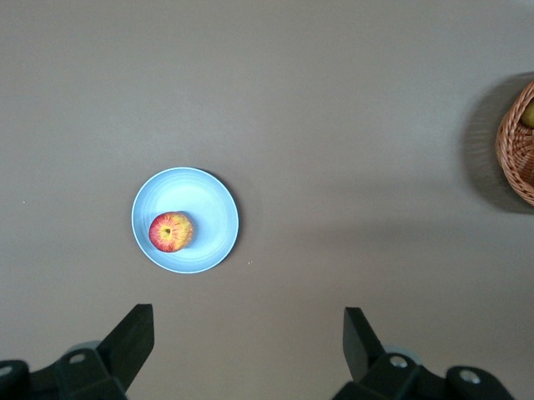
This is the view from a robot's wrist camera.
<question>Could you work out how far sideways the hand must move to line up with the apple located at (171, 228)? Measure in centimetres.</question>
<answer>left 15.9 centimetres</answer>
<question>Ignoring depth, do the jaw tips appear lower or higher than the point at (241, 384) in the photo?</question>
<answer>higher</answer>
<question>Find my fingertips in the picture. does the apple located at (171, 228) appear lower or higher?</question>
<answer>higher</answer>
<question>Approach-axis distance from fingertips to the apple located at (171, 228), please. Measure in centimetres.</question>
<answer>39.0 centimetres</answer>
